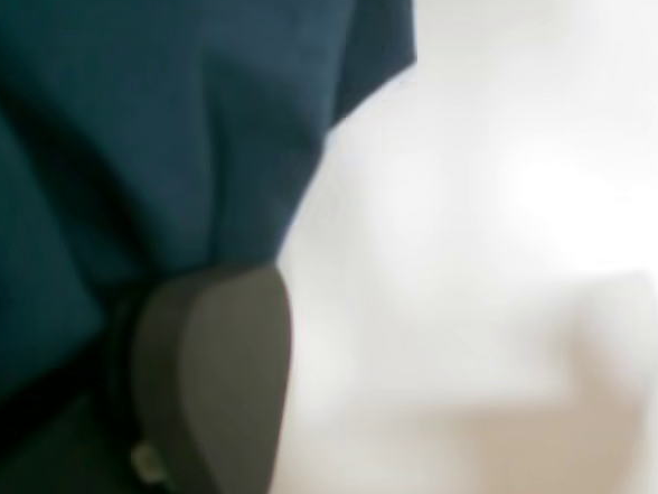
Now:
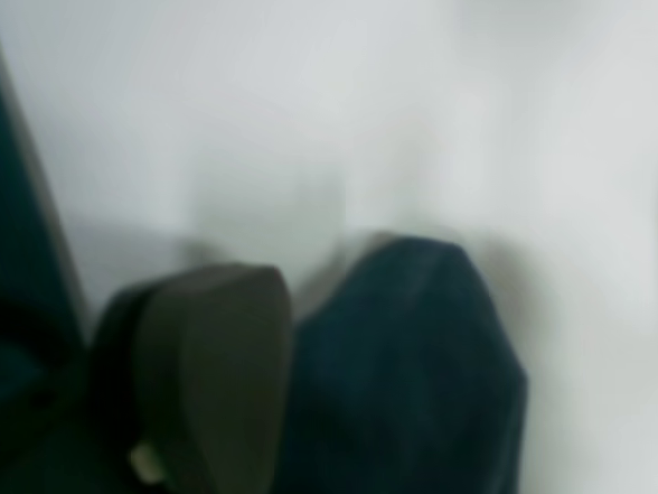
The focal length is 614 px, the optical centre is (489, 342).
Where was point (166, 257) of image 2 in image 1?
out of view
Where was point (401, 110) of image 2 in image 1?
out of view
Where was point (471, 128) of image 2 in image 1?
out of view
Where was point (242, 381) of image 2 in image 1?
on the gripper
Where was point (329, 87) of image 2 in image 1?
out of view
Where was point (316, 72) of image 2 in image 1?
out of view
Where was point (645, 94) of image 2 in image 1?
out of view
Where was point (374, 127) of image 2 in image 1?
out of view
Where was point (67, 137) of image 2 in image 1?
out of view
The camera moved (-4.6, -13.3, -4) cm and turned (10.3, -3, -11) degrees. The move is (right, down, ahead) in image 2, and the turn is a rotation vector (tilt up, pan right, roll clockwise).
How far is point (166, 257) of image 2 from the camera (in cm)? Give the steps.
Same point in image 1: out of view, so can't triangulate
Depth ~ 15.7 cm
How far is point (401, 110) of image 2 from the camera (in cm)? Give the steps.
Same point in image 1: out of view, so can't triangulate
Depth ~ 16.3 cm
